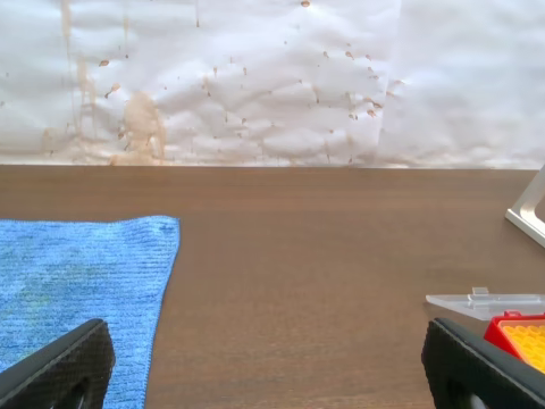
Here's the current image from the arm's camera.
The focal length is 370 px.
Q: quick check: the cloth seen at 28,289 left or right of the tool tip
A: Left.
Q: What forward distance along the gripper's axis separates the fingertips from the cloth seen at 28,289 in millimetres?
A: 186 mm.
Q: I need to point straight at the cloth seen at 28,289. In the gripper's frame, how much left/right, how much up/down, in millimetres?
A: 229 mm left and 149 mm down.
